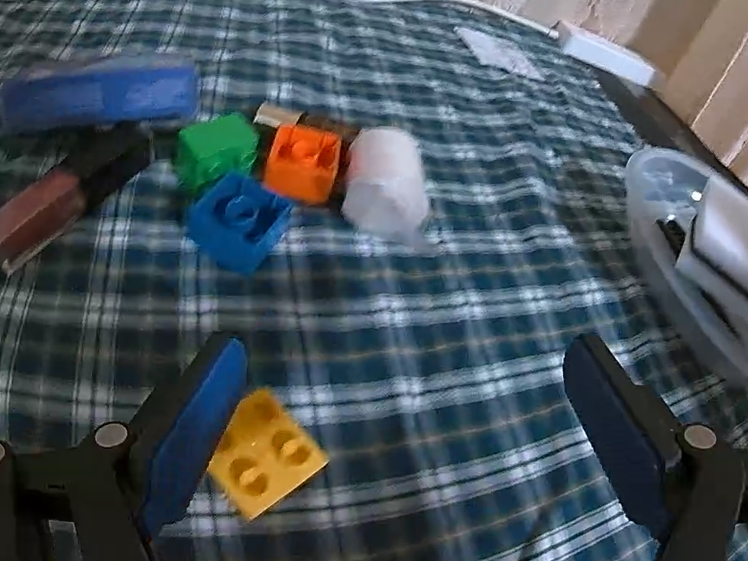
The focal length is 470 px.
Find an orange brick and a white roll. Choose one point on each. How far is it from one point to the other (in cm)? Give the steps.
Orange brick: pixel (305, 161), depth: about 21.4 cm
White roll: pixel (385, 188), depth: about 20.2 cm
Difference across the image: about 4.0 cm
Depth difference = 21.4 - 20.2 = 1.2 cm
Total distance = sqrt(difference across the image^2 + depth difference^2) = sqrt(4.0^2 + 1.2^2) = 4.2 cm
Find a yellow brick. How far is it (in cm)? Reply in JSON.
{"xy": [267, 452], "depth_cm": 12.1}
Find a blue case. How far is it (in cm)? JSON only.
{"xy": [101, 92], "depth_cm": 17.8}
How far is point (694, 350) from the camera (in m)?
0.235
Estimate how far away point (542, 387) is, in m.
0.191
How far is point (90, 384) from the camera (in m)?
0.127
